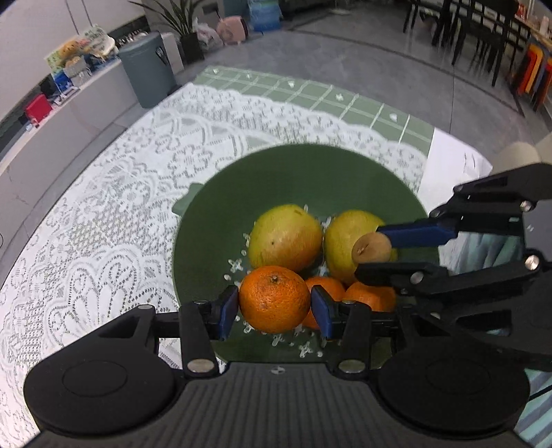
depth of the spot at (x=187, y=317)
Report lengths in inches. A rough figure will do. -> 4 inches
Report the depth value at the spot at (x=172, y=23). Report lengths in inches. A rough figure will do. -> 47 inches
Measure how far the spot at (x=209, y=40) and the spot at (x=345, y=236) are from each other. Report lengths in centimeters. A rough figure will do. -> 196 centimeters
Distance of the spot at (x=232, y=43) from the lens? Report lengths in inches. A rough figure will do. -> 63 inches
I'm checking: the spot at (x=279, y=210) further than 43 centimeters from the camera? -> nope
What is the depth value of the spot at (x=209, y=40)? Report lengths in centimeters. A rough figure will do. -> 146 centimeters
